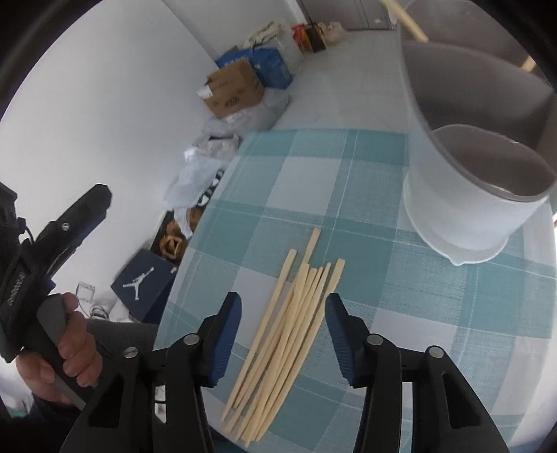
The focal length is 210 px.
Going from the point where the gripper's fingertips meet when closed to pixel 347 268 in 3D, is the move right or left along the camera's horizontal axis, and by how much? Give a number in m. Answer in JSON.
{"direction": "right", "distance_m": 0.049}

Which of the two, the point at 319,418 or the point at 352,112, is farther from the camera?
the point at 352,112

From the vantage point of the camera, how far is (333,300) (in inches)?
3.99

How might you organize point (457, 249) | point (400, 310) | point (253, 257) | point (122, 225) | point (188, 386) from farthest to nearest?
1. point (122, 225)
2. point (253, 257)
3. point (400, 310)
4. point (457, 249)
5. point (188, 386)

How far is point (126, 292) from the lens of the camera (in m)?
0.682

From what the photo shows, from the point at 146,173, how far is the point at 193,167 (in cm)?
23.6

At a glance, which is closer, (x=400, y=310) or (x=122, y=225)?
(x=400, y=310)

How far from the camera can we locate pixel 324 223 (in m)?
0.186

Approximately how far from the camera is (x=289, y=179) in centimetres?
22.0

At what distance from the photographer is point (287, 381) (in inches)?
5.68

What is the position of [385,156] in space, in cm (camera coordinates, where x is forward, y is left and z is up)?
(18.6, -10.1, 8.5)

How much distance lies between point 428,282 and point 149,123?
104.6 centimetres

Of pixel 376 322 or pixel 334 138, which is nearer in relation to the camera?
pixel 376 322

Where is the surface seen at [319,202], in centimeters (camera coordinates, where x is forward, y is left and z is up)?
(19.6, -3.3, 3.6)

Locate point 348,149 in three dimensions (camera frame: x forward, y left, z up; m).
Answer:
(0.206, -0.067, 0.097)

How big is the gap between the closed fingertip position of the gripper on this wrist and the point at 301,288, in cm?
4.4

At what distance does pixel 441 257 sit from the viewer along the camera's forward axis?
0.135 m

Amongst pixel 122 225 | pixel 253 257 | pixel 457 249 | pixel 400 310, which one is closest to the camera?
pixel 457 249

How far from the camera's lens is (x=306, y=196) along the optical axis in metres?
0.204

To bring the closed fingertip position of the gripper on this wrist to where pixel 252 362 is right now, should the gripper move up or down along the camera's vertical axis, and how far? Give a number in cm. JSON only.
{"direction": "down", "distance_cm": 6.7}

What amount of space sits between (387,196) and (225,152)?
2.884 ft

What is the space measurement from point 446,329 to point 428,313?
0.070 feet

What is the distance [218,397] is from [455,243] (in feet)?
0.759

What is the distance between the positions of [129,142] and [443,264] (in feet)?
3.356

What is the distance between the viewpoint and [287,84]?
100.9 centimetres

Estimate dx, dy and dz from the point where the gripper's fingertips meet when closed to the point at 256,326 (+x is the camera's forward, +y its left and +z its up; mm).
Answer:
(44, 25, -37)

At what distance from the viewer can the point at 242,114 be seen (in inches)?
33.53
